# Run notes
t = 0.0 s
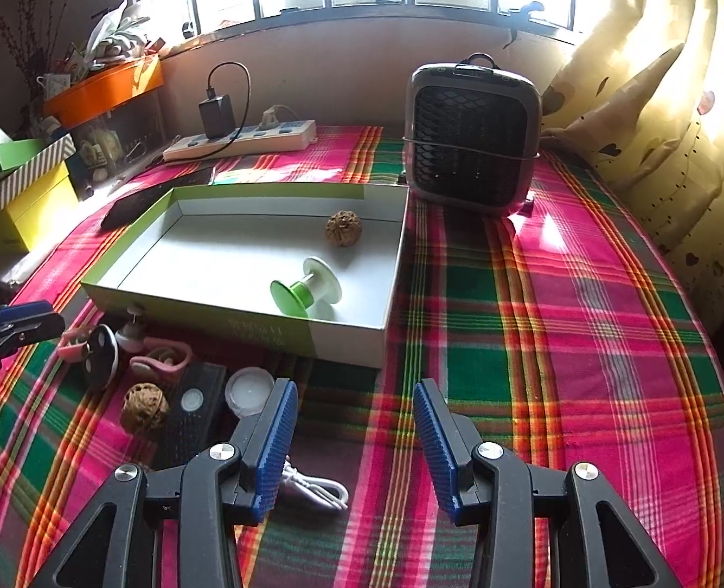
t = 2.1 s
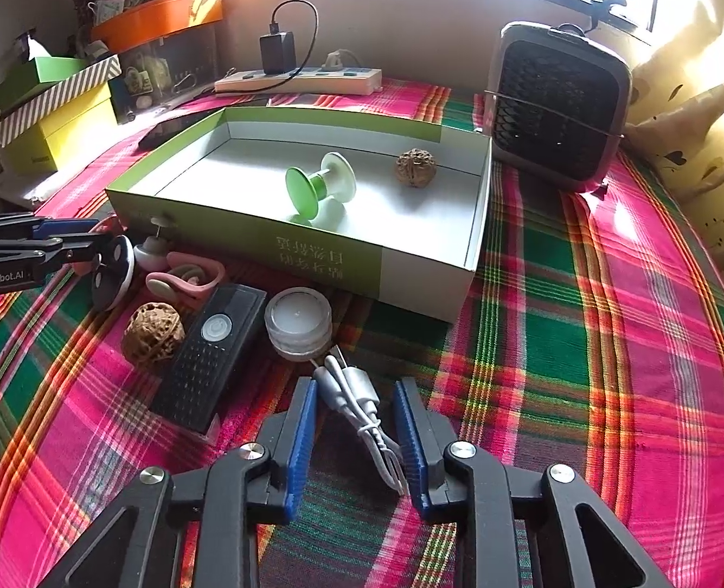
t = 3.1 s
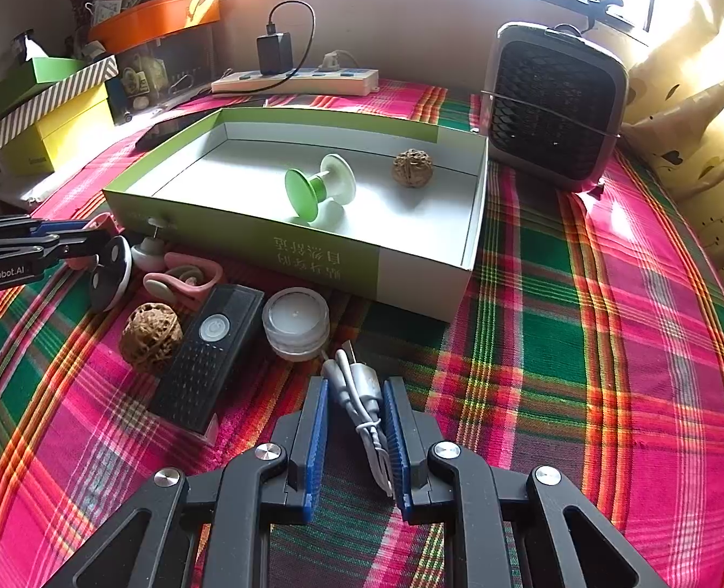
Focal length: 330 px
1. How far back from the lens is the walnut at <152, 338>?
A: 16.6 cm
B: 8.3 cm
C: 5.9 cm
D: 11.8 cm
D
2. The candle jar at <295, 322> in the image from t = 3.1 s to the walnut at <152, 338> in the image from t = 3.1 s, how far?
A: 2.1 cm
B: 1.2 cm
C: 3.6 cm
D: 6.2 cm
D
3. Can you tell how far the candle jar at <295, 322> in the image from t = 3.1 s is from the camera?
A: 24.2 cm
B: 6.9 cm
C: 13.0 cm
C
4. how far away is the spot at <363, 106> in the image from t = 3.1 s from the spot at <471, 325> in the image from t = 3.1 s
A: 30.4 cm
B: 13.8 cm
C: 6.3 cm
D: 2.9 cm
A
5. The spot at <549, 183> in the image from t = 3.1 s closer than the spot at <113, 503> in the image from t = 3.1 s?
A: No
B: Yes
A
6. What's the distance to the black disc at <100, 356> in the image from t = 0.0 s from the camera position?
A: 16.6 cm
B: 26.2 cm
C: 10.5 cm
A
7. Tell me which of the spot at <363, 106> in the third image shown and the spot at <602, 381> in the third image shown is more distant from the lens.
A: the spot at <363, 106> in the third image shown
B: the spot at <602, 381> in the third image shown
A
